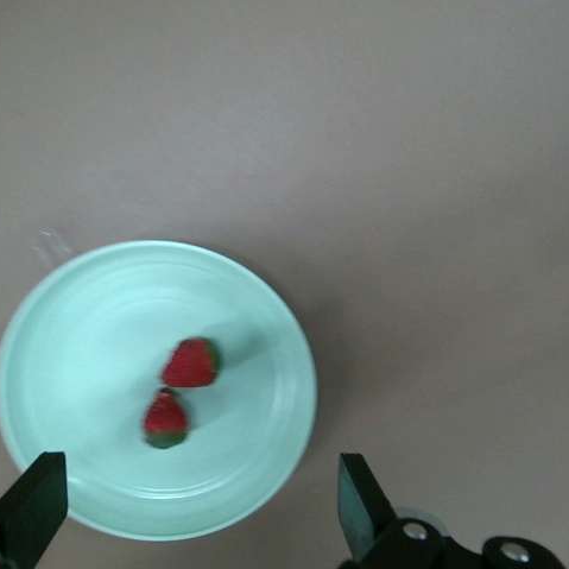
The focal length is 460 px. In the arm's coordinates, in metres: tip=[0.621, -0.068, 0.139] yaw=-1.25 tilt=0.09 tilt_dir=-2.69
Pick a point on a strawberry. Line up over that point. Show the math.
Strawberry: pixel (194, 366)
Spot straight below the gripper: (213, 355)
Gap right in the image: about -0.012 m
Gap up in the image: about -0.004 m
Image right, in the arm's axes = (cos(yaw), sin(yaw)) = (cos(-1.25), sin(-1.25)) = (0.315, -0.949)
Image up, in the arm's axes = (-sin(yaw), cos(yaw)) = (0.949, 0.315)
Move = gap right * image right + gap up * image up = -0.012 * (0.315, -0.949) + (-0.004) * (0.949, 0.315) = (-0.008, 0.010) m
Goal = tip + move = (0.621, -0.068) + (-0.008, 0.010) = (0.613, -0.058) m
Distance to move = sqrt((-0.008)^2 + 0.010^2) = 0.013 m
Lined up before moving (within 0.02 m)? 0.013 < 0.02, so yes
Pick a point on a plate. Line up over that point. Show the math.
Plate: pixel (88, 343)
Spot straight below the gripper: (213, 355)
Gap right in the image: about -0.083 m
Gap up in the image: about 0.004 m
Image right, in the arm's axes = (cos(yaw), sin(yaw)) = (cos(-1.25), sin(-1.25)) = (0.315, -0.949)
Image up, in the arm's axes = (-sin(yaw), cos(yaw)) = (0.949, 0.315)
Move = gap right * image right + gap up * image up = -0.083 * (0.315, -0.949) + 0.004 * (0.949, 0.315) = (-0.022, 0.080) m
Goal = tip + move = (0.621, -0.068) + (-0.022, 0.080) = (0.599, 0.012) m
Distance to move = sqrt((-0.022)^2 + 0.080^2) = 0.083 m
Lined up before moving (within 0.02 m)? 0.083 >= 0.02, so no
